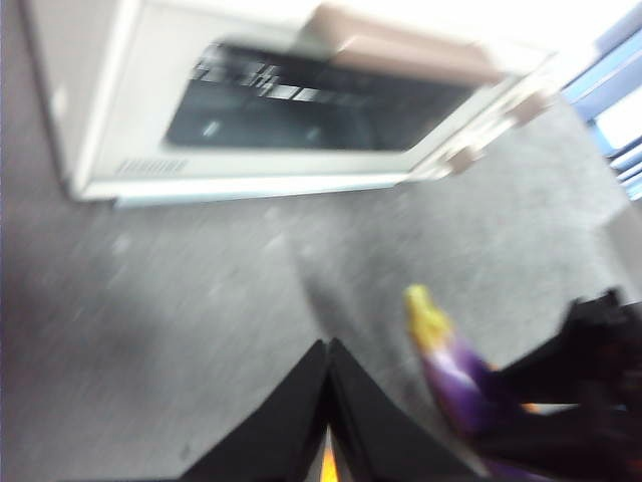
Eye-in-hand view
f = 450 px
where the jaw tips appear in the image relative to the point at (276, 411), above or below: Above
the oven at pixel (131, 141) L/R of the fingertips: Left
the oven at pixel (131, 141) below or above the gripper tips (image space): Above
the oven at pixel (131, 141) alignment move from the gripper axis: 11 cm left and 3 cm up
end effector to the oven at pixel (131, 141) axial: 15 cm
